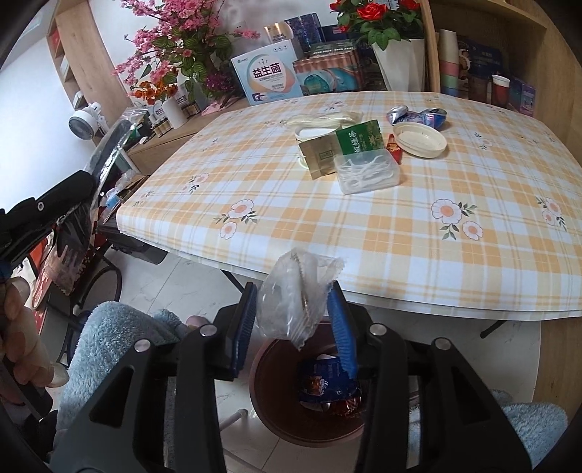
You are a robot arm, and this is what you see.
Can you tell how far the spot at pixel (235, 167) is from the camera? Reply in plain English. 16 inches from the camera.
How much distance lies between the spot at pixel (194, 127) and the spot at pixel (235, 167), point to point? Reply in plain English. 30 inches or so.
Camera distance of the spot at pixel (388, 226)? Reply in plain English. I'd estimate 9 inches.
So how far away from us is the spot at pixel (194, 127) in this picture? Reply in plain English. That's 37 inches.
Which one's further back, the spot at pixel (114, 215) or the spot at pixel (301, 424)? Reply in plain English. It's the spot at pixel (114, 215).
Tell me which of the spot at pixel (440, 238) and the spot at pixel (179, 286) is more distant from the lens. Reply in plain English. The spot at pixel (179, 286) is the farther one.
